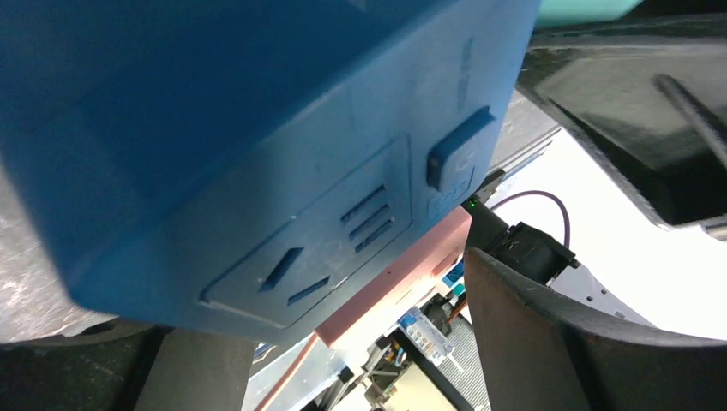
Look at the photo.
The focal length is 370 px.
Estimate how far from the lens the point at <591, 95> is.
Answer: It's about 0.095m away.
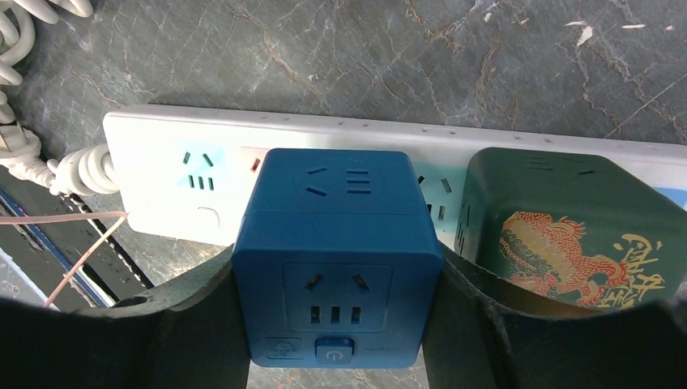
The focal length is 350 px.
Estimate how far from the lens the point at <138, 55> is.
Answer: It's about 0.208m away.
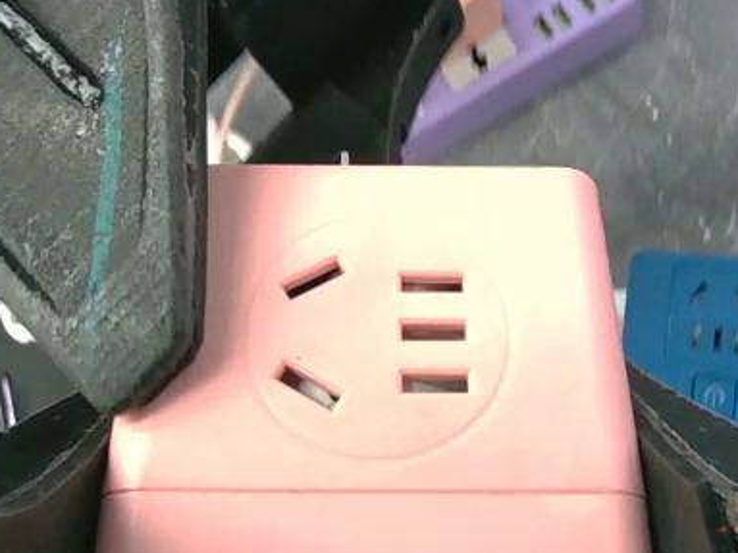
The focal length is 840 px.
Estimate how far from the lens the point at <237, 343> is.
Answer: It's about 0.096m away.
